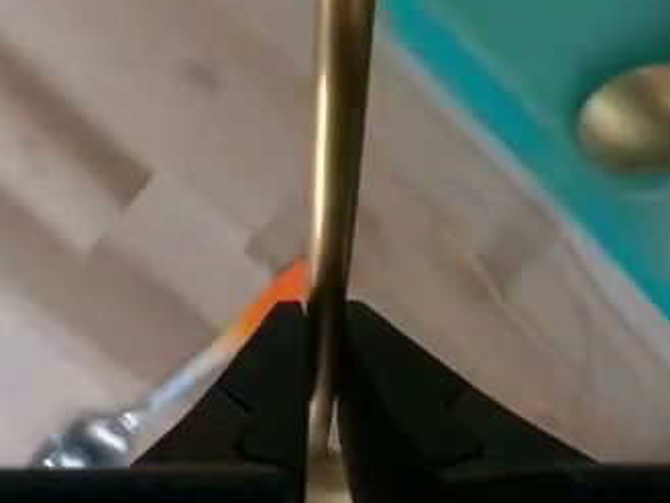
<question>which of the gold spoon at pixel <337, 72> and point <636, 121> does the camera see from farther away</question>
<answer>Point <636, 121></answer>
